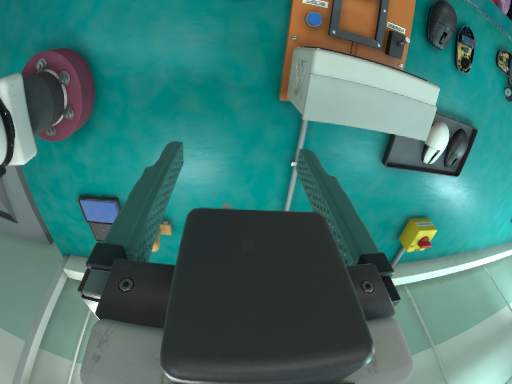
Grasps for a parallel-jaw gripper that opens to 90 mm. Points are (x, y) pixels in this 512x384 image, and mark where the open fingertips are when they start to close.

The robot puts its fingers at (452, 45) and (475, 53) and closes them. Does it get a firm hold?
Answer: Yes

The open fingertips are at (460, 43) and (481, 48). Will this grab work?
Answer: No

